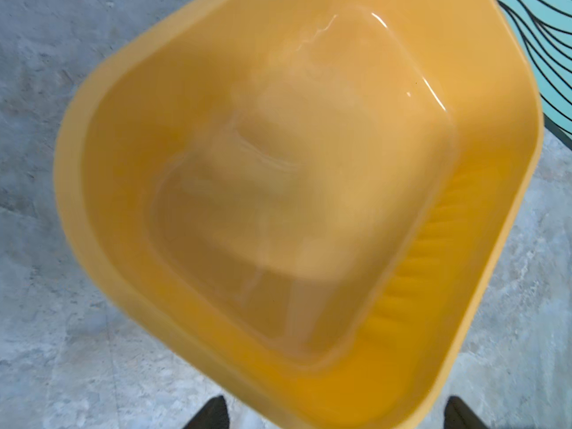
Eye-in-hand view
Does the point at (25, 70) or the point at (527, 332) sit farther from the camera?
That would be the point at (527, 332).
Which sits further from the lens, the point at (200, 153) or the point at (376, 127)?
The point at (376, 127), by depth.
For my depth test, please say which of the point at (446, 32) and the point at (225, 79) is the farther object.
The point at (446, 32) is farther.
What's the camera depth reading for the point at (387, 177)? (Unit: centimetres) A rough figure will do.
That's 21 centimetres.
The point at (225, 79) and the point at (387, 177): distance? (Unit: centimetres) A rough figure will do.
Somewhere around 12 centimetres.
